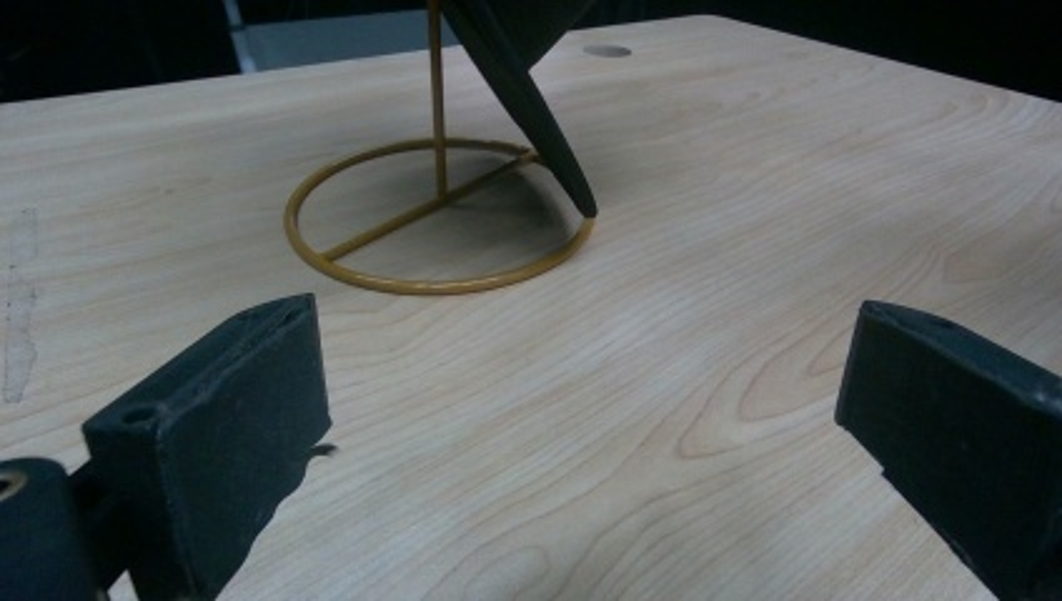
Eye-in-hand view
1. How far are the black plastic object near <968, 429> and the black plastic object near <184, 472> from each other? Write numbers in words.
Eleven centimetres
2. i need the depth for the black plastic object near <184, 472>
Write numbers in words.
Seven centimetres
